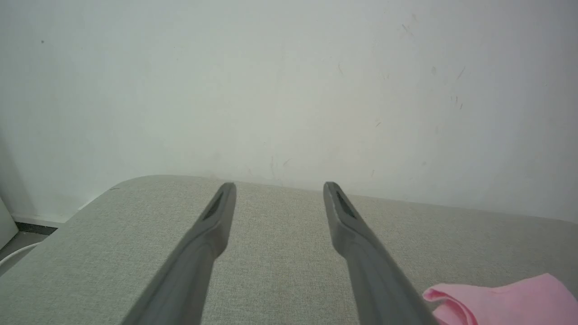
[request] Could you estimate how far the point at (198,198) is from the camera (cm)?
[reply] Close to 37.1cm.
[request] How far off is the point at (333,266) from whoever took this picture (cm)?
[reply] Maybe 26.1cm.
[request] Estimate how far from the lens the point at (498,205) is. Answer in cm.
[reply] Somewhere near 62.9cm.
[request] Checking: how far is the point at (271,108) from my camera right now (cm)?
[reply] The camera is 51.7cm from the point at (271,108).
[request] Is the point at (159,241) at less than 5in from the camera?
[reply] nope
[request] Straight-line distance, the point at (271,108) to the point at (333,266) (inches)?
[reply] The distance is about 14.3in.
